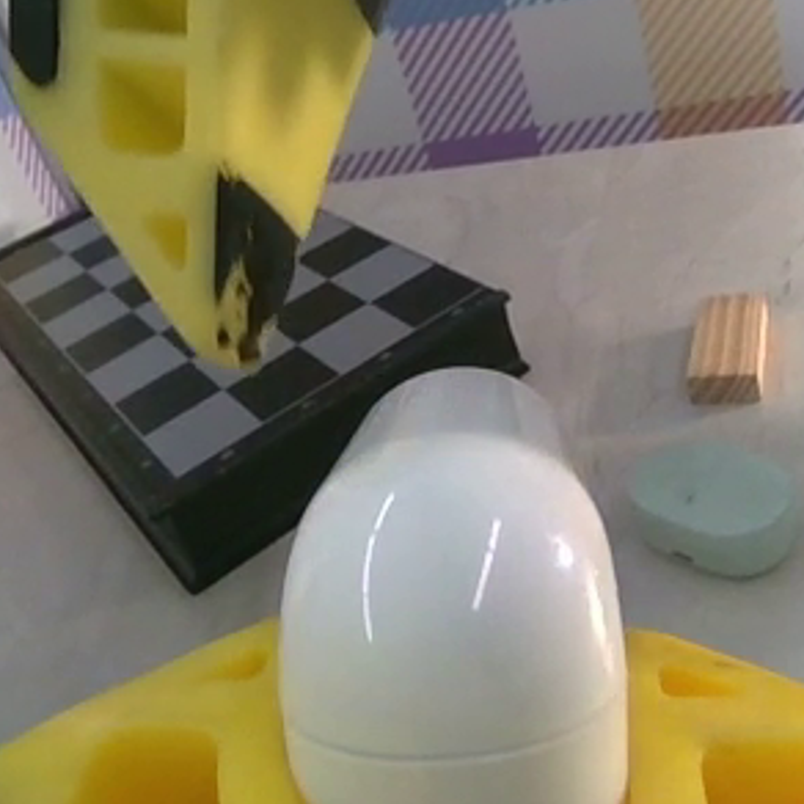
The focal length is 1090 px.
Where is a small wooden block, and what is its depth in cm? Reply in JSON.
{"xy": [728, 348], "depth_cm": 45.4}
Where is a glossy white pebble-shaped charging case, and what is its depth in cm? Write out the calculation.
Location: (450, 626)
Endpoints: (279, 653), (623, 653)
Apparent size = 623 − 279 = 344 px
Actual size ≈ 2.0 cm
Distance = focal length × actual size ÷ apparent size = 1090 × 2.0 ÷ 344 = 6.3 cm
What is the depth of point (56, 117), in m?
0.12
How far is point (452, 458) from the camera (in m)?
0.07
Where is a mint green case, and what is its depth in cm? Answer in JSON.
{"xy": [717, 508], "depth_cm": 36.3}
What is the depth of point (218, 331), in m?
0.12
